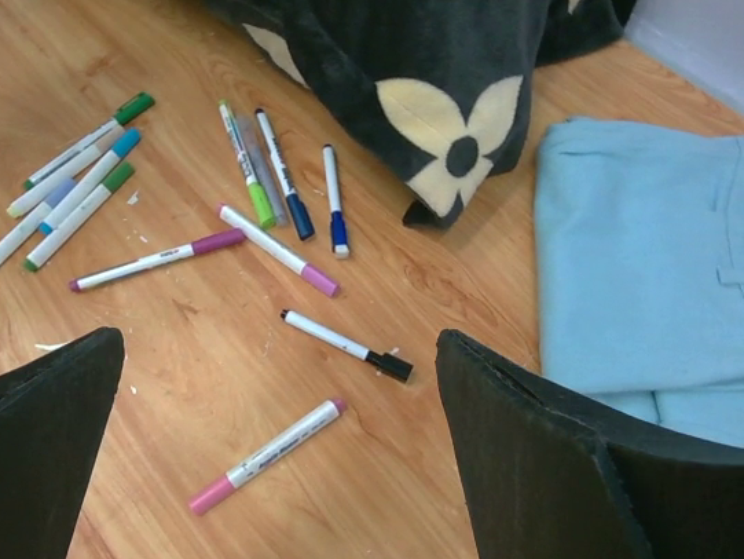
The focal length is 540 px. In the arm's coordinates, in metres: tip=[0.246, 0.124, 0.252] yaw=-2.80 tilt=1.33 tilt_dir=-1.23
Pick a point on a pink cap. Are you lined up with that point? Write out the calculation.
Pink cap: at (219, 490)
Where the gripper would land if lowered vertically: (286, 460)
Error right in the picture ≈ -0.043 m
Error up in the picture ≈ -0.020 m
Picture right, in the arm's axes = (cos(yaw), sin(yaw)) = (cos(-2.80), sin(-2.80)) = (-0.942, -0.335)
Picture up, in the arm's axes = (-sin(yaw), cos(yaw)) = (0.335, -0.942)
Move = error right × picture right + error up × picture up = -0.043 × (-0.942, -0.335) + (-0.020) × (0.335, -0.942) = (0.034, 0.033) m
Target = tip + move = (0.246, 0.124) + (0.034, 0.033) = (0.280, 0.157) m
Distance to move = √(0.034² + 0.033²) = 0.047 m
Lined up (within 0.02 m)? 0.047 ≥ 0.02, so no
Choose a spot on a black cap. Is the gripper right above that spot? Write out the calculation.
Black cap: at (388, 364)
Where the gripper would land if lowered vertically: (286, 460)
Error right in the picture ≈ 0.073 m
Error up in the picture ≈ 0.064 m
Picture right, in the arm's axes = (cos(yaw), sin(yaw)) = (cos(-2.80), sin(-2.80)) = (-0.942, -0.335)
Picture up, in the arm's axes = (-sin(yaw), cos(yaw)) = (0.335, -0.942)
Move = error right × picture right + error up × picture up = 0.073 × (-0.942, -0.335) + 0.064 × (0.335, -0.942) = (-0.047, -0.085) m
Target = tip + move = (0.246, 0.124) + (-0.047, -0.085) = (0.199, 0.039) m
Distance to move = √((-0.047)² + (-0.085)²) = 0.097 m
Lined up (within 0.02 m)? 0.097 ≥ 0.02, so no
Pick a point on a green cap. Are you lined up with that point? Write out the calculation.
Green cap: at (143, 99)
Where the gripper would land if lowered vertically: (286, 460)
Error right in the picture ≈ -0.136 m
Error up in the picture ≈ 0.319 m
Picture right, in the arm's axes = (cos(yaw), sin(yaw)) = (cos(-2.80), sin(-2.80)) = (-0.942, -0.335)
Picture up, in the arm's axes = (-sin(yaw), cos(yaw)) = (0.335, -0.942)
Move = error right × picture right + error up × picture up = -0.136 × (-0.942, -0.335) + 0.319 × (0.335, -0.942) = (0.235, -0.255) m
Target = tip + move = (0.246, 0.124) + (0.235, -0.255) = (0.481, -0.131) m
Distance to move = √(0.235² + (-0.255)²) = 0.347 m
Lined up (within 0.02 m)? 0.347 ≥ 0.02, so no
